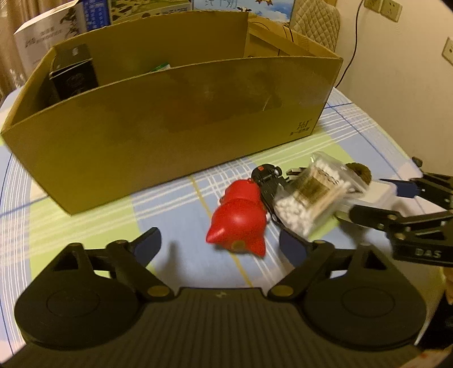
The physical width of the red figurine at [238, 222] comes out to 0.042 meters.
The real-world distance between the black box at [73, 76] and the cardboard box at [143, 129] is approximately 0.096 meters.
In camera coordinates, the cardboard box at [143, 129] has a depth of 0.154 meters.
